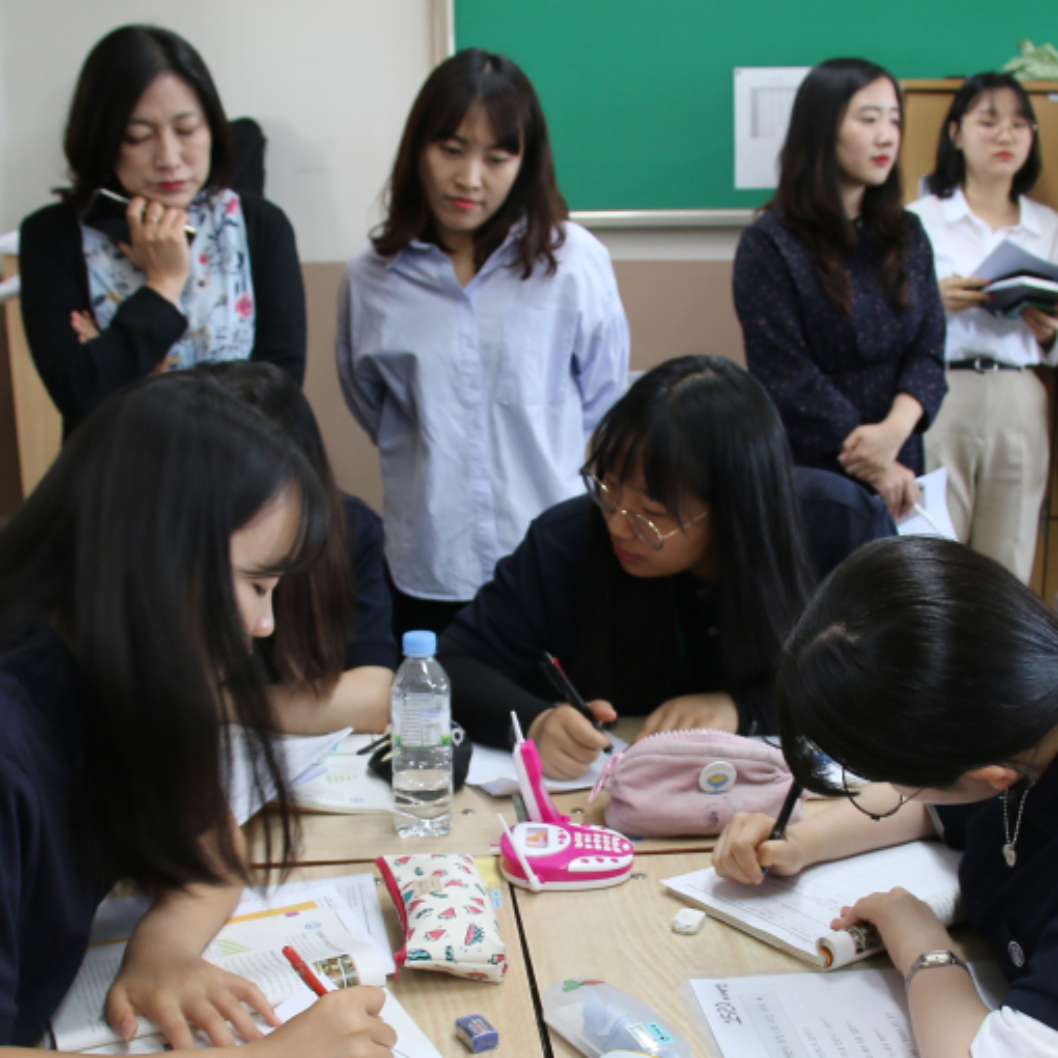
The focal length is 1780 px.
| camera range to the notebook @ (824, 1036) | 4.2 feet |
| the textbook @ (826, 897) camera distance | 4.9 feet |
